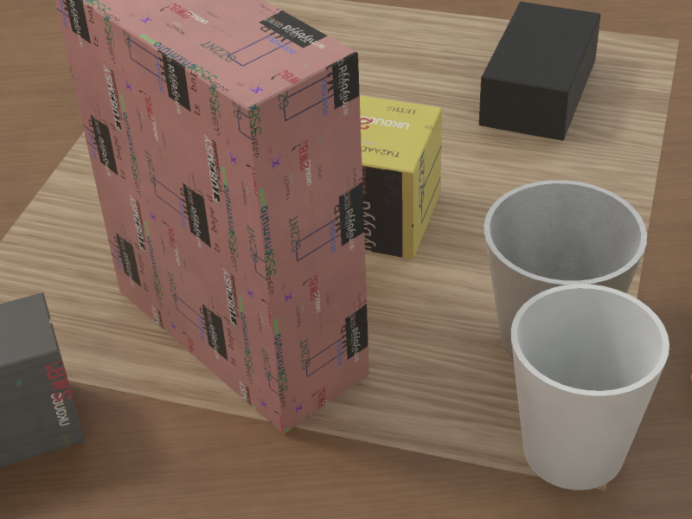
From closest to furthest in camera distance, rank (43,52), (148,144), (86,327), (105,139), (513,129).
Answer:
1. (148,144)
2. (105,139)
3. (86,327)
4. (513,129)
5. (43,52)

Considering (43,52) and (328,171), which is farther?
(43,52)

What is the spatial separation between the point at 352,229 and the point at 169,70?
0.397 feet

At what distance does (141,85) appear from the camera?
1.859ft

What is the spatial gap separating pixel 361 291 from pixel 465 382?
0.285 ft

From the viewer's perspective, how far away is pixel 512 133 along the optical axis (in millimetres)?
834

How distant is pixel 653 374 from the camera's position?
551mm

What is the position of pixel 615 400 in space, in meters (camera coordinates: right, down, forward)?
(0.123, 0.064, 0.547)

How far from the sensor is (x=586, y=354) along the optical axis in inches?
24.31

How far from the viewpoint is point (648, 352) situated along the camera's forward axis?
58.5cm

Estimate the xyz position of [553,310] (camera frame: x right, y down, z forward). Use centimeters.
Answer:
(10.3, 2.5, 60.0)

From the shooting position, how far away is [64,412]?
0.623m

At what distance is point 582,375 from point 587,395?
8.4cm

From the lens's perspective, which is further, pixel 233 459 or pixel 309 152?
pixel 233 459

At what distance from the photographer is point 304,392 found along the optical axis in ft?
2.078

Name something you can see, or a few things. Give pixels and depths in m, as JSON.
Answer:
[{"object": "box", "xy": [539, 70], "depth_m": 0.817}]

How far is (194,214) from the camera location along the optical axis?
0.591 metres

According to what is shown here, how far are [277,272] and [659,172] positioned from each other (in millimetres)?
337
